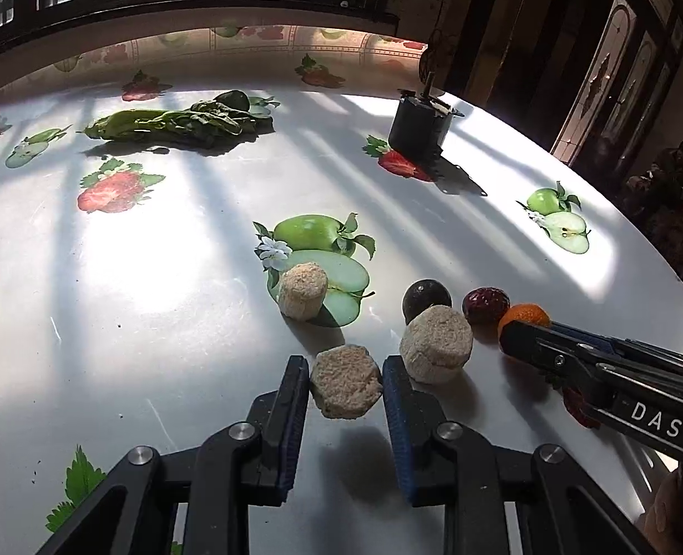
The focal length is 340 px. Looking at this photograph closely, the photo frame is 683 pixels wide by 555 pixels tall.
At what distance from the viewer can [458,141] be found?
0.39 meters

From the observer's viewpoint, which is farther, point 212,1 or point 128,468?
point 212,1

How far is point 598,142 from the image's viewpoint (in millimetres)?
2225

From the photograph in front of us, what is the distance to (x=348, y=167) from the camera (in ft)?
0.95

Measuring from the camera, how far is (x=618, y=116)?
2056mm

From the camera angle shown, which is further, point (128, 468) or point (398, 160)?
point (398, 160)

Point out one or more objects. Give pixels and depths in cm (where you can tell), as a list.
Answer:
- orange (525, 316)
- tan crumbly puck (346, 388): 11.1 cm

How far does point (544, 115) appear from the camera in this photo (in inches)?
47.89

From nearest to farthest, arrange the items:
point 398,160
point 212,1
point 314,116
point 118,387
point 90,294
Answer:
point 118,387 < point 90,294 < point 398,160 < point 314,116 < point 212,1

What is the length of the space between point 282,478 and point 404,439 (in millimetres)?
30

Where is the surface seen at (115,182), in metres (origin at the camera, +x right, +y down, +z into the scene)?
(-0.180, -0.075, 0.221)

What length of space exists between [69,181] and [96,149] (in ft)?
0.19

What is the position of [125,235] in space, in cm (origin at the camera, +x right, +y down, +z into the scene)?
(-13.8, -2.7, 18.6)

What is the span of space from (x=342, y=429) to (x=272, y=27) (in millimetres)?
527

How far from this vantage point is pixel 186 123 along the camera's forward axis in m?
0.27

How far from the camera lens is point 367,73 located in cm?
49.6

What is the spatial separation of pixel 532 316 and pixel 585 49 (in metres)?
2.41

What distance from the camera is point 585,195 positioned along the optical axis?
0.980 feet
